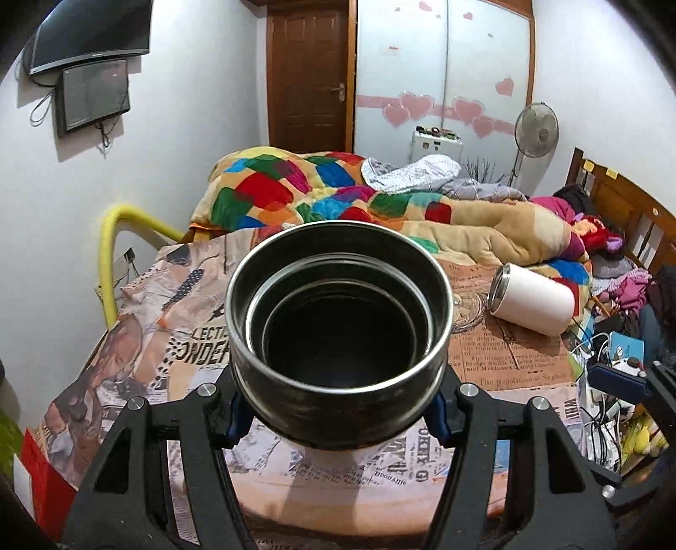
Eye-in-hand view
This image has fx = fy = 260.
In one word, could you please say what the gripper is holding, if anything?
Cup
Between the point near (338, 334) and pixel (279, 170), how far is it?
78.9 centimeters.
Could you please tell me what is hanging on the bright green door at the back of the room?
The door at the back is actually dark brown rather than green, and nothing appears to be hanging on it.
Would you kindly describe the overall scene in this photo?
This is a cluttered bedroom seen from behind a black gripper, with a newspaper-patterned surface in front of it. A bed with a colorful patchwork blanket and piles of clothes lies beyond, near a standing fan and sliding doors decorated with pink hearts. A screen is mounted on the left wall, and a brown door is at the back.
